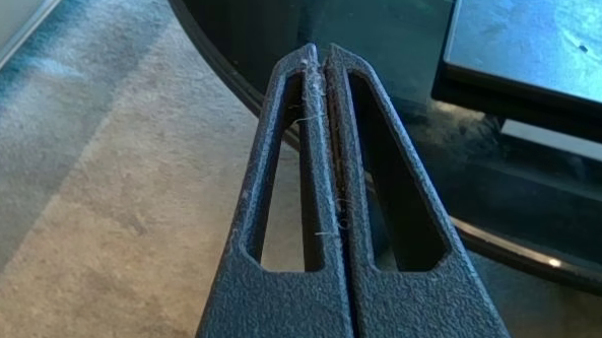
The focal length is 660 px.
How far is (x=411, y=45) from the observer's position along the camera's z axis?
54.5 centimetres

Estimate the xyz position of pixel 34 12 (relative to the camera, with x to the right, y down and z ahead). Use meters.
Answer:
(-0.413, -0.240, 0.984)

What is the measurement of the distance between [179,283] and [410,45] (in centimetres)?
49.0

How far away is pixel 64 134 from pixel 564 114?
30.30 inches

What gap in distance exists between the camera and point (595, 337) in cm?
88.2

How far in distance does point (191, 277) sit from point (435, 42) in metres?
0.492

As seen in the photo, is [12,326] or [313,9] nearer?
[313,9]

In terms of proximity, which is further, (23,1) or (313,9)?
(23,1)

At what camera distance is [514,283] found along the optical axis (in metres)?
0.921

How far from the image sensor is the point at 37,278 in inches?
34.18

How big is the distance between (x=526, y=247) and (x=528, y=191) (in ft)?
0.148

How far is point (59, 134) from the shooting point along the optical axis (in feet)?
3.362

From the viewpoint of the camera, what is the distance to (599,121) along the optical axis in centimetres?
51.0

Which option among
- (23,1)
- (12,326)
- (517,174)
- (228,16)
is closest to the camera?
(517,174)

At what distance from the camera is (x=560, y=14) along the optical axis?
0.579 meters

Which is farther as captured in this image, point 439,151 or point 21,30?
point 21,30

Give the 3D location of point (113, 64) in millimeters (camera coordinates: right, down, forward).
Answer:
(-327, -180, 1125)

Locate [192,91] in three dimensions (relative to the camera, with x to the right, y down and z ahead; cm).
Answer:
(-18.3, -12.9, 109.9)

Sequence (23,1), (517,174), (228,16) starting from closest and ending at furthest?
(517,174) < (228,16) < (23,1)

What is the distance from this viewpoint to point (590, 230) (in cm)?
44.6

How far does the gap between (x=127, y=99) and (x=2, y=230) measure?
0.290 m

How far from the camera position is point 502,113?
0.506 metres

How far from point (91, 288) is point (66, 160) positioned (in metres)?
0.227
